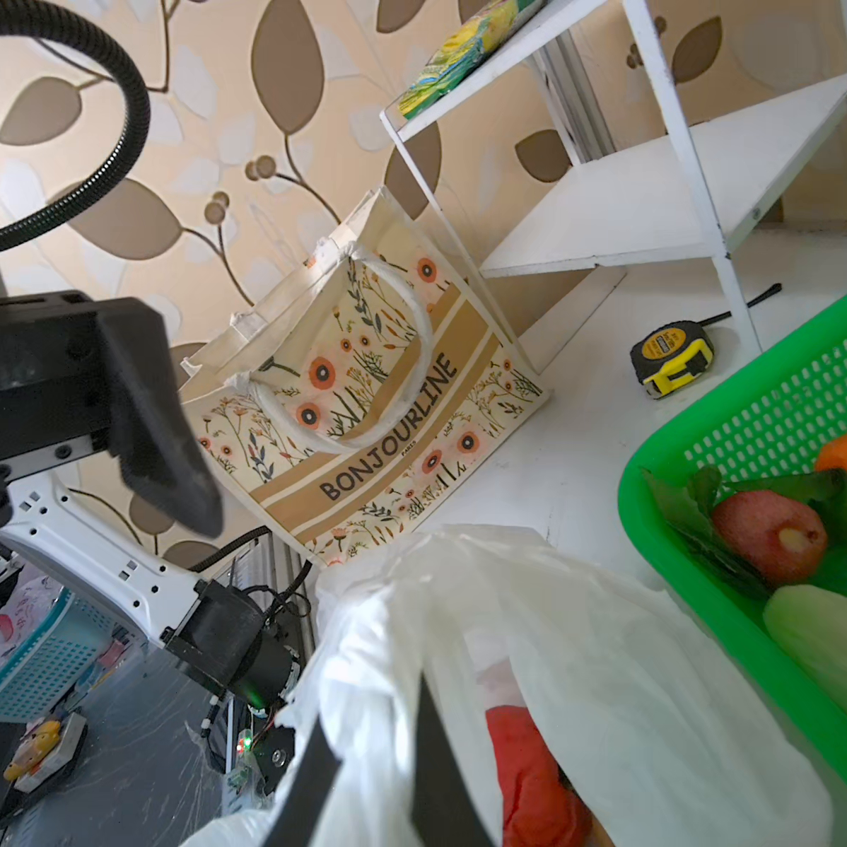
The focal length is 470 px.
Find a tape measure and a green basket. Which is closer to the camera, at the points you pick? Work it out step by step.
Tape measure: pixel (672, 355), depth: about 46.5 cm
Green basket: pixel (771, 419), depth: about 32.3 cm
Depths: 32.3 < 46.5
Closer to the camera: green basket
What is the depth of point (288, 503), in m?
0.529
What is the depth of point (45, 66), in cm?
56.0
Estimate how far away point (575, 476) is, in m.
0.483
